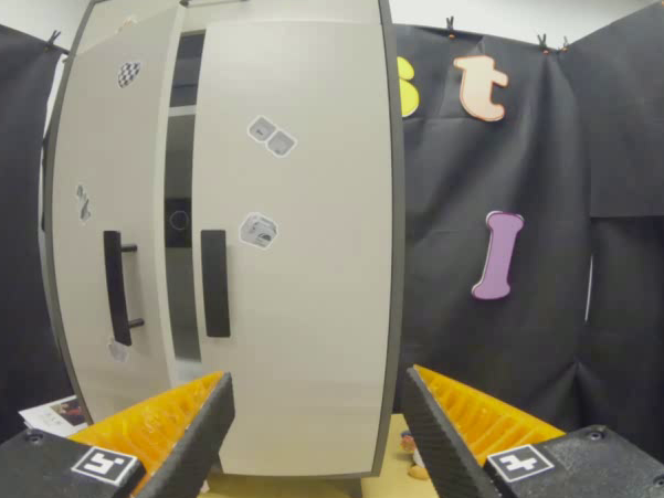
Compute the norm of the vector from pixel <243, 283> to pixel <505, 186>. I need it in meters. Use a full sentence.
The distance of pixel <243, 283> from pixel <505, 186> is about 0.859 meters.

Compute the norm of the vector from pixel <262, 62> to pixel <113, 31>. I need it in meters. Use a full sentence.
The distance of pixel <262, 62> from pixel <113, 31> is about 0.302 meters.

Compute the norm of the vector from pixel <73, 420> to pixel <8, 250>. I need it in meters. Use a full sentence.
The distance of pixel <73, 420> from pixel <8, 250> is about 0.559 meters.

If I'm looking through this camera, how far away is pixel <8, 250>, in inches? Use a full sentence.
The camera is separated from pixel <8, 250> by 26.2 inches.

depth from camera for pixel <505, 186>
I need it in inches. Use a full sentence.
Pixel <505, 186> sits 37.2 inches from the camera.

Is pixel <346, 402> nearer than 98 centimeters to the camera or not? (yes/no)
Yes

